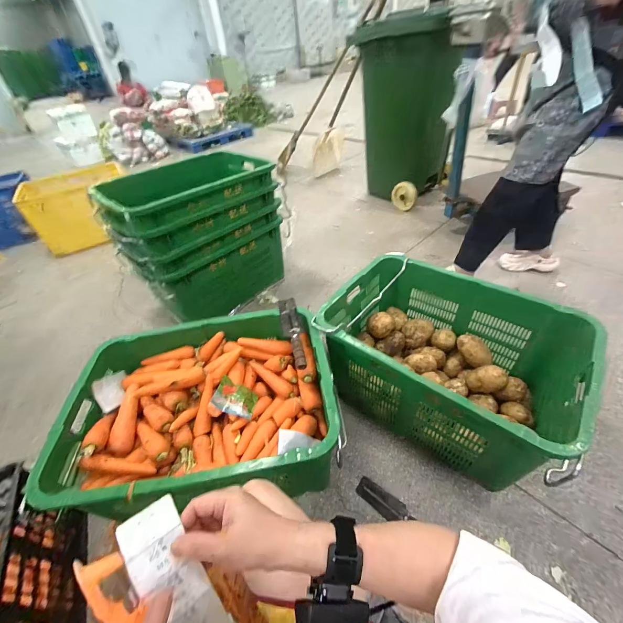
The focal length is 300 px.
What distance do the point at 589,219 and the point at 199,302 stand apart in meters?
2.487

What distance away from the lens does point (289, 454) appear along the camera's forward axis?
0.639 m

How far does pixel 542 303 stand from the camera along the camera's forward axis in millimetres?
925

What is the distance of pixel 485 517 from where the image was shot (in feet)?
2.719

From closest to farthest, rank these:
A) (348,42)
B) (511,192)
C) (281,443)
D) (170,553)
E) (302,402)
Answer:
(170,553) < (281,443) < (302,402) < (511,192) < (348,42)

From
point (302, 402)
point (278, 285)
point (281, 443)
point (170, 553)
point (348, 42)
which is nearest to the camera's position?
point (170, 553)

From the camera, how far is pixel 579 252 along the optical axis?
6.074 feet

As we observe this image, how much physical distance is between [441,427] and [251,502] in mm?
669

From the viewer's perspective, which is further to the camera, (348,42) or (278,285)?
(348,42)

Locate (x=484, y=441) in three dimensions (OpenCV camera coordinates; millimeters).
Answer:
(421, 317, 738)

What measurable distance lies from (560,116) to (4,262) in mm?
3137

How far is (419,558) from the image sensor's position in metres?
0.298

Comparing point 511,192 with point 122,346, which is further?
point 511,192

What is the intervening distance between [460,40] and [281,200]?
3.490 feet

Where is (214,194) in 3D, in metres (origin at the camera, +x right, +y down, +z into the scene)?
(-0.382, -0.458, 1.190)

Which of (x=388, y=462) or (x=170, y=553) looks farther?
(x=388, y=462)

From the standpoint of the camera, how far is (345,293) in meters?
0.998

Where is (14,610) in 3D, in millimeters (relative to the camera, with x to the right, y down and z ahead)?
(-607, 611, 620)

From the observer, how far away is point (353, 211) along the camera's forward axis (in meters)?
2.331

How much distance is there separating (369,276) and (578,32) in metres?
0.915

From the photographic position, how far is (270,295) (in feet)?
5.309

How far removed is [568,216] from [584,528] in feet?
7.013

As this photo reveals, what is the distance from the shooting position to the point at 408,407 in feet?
2.901
